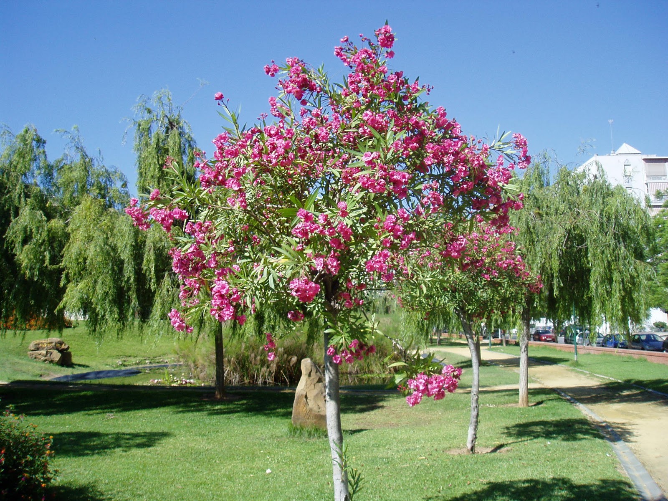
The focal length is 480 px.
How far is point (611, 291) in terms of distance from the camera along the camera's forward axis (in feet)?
37.4

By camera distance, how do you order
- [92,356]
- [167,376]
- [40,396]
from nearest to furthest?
[40,396]
[167,376]
[92,356]

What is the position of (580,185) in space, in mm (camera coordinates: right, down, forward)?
(6506, -1713, 12773)

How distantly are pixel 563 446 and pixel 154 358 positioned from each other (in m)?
25.3

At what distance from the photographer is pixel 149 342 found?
13.4 metres

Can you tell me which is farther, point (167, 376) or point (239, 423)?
point (167, 376)

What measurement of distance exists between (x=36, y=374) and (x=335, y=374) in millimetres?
21461

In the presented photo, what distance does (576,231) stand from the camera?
11.9 m

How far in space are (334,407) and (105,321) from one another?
929cm

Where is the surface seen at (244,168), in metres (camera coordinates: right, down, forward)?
(-0.65, -0.59, 3.51)

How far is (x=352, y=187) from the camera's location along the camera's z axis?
3516 millimetres

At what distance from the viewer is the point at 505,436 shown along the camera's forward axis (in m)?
9.36

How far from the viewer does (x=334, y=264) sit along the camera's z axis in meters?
3.01

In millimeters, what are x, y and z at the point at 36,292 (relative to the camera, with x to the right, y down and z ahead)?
(-7321, 1044, 11930)

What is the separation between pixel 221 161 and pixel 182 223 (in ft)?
12.9

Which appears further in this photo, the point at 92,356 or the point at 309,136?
the point at 92,356

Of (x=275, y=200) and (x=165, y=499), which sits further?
(x=165, y=499)

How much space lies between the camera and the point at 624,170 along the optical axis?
1778cm

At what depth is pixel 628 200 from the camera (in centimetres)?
1204

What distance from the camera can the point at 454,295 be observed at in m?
9.09

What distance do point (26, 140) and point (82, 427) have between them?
7.67m

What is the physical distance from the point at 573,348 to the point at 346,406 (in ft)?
76.7

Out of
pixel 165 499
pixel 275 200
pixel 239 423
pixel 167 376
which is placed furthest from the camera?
pixel 167 376
